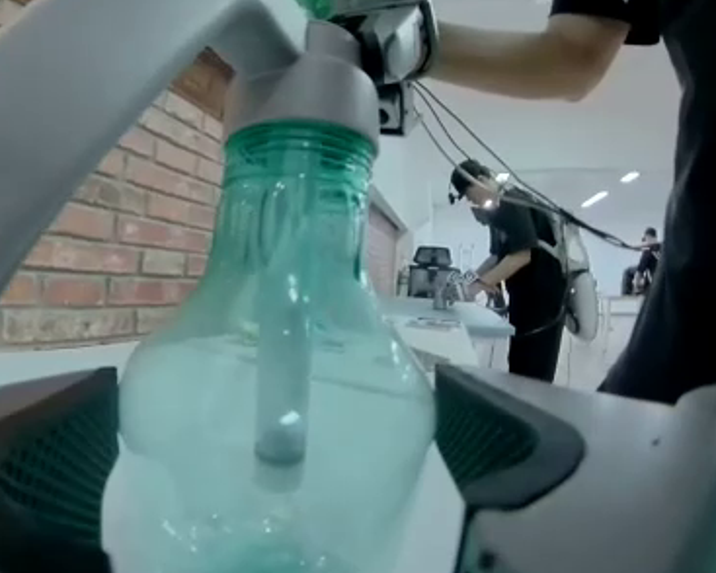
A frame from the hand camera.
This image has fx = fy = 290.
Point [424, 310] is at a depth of 156 centimetres.
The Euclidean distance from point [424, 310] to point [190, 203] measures 126 centimetres.
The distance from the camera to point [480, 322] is 136 centimetres.
